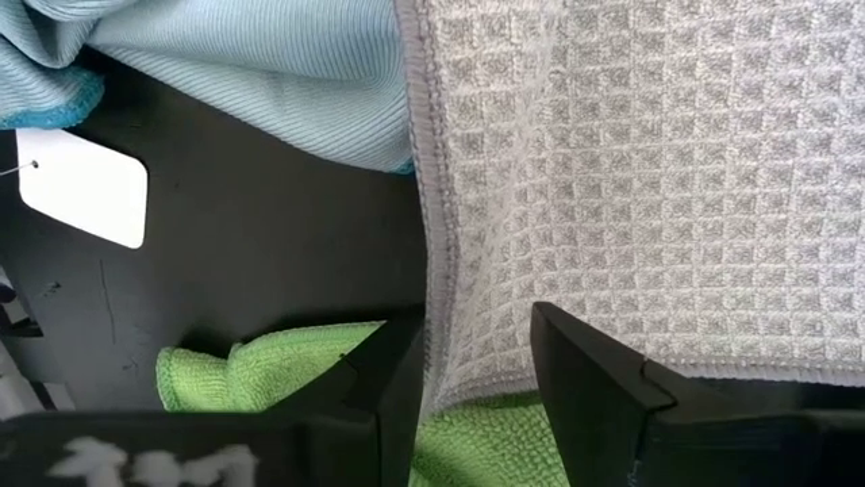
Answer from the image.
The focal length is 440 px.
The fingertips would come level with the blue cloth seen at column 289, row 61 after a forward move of 1.6 centimetres.
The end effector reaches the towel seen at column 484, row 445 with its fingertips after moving 0.3 centimetres right, 3.6 centimetres down and 0.5 centimetres back.
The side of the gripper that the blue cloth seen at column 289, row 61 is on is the left.
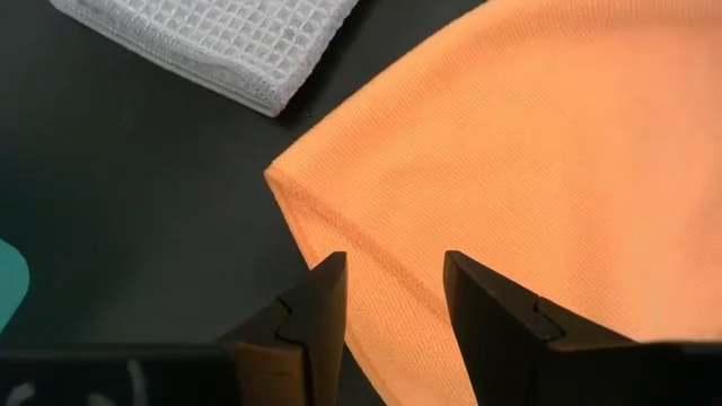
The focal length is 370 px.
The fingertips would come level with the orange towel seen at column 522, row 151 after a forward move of 8.1 centimetres.
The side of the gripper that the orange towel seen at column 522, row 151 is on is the right.
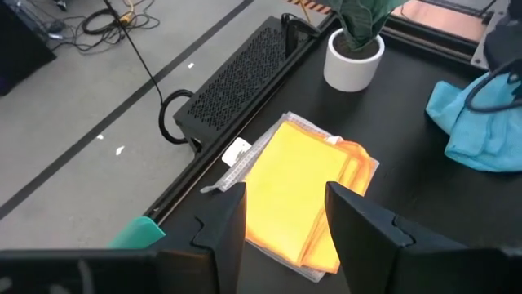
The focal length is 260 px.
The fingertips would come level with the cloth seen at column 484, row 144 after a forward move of 28.2 centimetres.
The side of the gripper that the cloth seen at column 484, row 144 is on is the right.
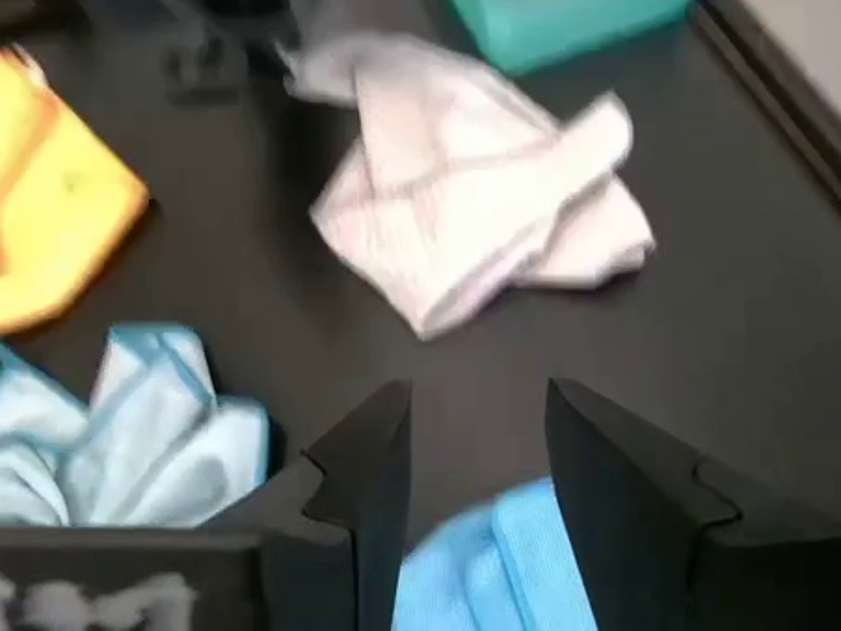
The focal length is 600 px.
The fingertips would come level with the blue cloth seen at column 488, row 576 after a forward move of 14.1 centimetres.
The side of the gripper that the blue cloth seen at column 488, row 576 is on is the right.
